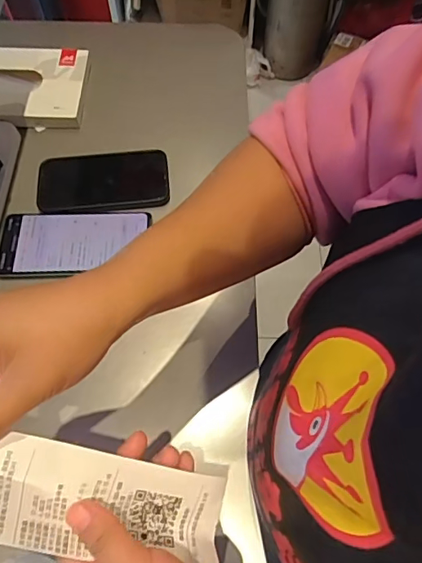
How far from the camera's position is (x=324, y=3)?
1.493m

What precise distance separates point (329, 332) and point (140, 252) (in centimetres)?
12.0

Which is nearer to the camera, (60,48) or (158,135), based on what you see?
(60,48)

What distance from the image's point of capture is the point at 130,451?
0.300m

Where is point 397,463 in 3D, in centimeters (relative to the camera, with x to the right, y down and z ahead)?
(7.2, 7.0, 19.6)

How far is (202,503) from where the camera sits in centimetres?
31.0

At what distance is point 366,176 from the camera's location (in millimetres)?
300

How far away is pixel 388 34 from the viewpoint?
291 mm

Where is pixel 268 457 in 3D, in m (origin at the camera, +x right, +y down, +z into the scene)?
(0.037, 0.112, 0.328)

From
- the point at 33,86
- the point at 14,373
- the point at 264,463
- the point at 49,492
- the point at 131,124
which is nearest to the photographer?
the point at 14,373

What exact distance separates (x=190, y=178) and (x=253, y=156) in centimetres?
45.8

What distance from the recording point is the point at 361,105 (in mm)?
280

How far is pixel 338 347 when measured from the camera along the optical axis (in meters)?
0.275

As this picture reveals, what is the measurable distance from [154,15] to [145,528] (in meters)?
1.736

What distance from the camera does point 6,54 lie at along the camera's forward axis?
2.066 ft

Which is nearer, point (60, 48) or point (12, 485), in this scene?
point (12, 485)

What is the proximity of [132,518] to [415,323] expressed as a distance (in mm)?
194

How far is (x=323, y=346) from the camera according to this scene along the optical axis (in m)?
0.287

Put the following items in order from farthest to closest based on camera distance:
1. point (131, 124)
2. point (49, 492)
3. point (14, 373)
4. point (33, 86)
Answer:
point (131, 124), point (33, 86), point (49, 492), point (14, 373)

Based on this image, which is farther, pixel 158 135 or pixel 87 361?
pixel 158 135

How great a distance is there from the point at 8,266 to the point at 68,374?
1.002 ft

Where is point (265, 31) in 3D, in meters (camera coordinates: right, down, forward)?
(0.198, -0.908, 1.693)

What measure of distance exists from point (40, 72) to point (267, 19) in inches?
50.87
